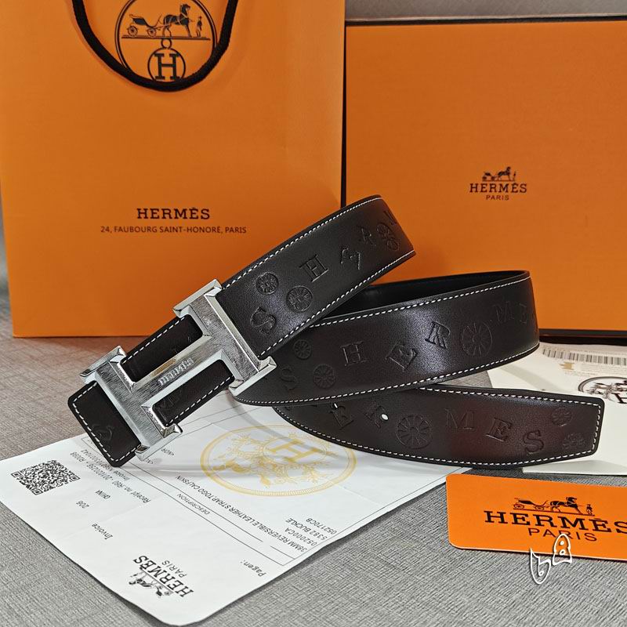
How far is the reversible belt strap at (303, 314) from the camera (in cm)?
39.4
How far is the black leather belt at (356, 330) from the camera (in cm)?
39.4
